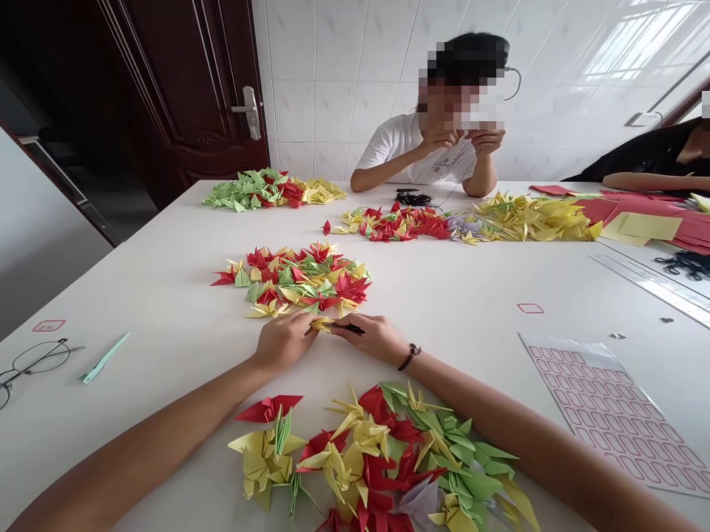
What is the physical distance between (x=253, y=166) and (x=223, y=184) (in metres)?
0.99

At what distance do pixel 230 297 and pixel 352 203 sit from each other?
0.59m

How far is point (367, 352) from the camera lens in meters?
0.33

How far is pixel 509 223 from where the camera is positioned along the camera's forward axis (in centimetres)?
76.4

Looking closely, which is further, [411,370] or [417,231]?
[417,231]

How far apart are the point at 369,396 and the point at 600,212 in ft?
3.43

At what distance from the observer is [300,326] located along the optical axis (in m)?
0.29

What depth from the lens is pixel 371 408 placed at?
10.92 inches

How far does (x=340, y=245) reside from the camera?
0.59 metres

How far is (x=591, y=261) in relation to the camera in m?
0.72

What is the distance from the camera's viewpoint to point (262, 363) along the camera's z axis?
0.27 m

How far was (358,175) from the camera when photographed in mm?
898

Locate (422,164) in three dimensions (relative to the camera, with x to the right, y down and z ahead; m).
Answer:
(0.258, -0.534, 0.996)

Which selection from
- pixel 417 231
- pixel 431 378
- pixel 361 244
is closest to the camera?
pixel 431 378

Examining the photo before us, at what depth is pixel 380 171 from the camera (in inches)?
33.31

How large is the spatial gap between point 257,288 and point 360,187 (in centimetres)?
70.4

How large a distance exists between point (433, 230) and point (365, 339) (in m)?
0.49

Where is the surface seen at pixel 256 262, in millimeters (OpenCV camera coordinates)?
(-211, -11, 470)

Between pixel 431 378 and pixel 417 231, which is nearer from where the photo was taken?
pixel 431 378

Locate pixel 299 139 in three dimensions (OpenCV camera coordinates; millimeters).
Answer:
(-399, -1196, 1632)

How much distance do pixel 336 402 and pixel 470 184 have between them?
3.252 feet

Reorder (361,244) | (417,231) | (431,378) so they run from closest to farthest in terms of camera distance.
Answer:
(431,378), (361,244), (417,231)
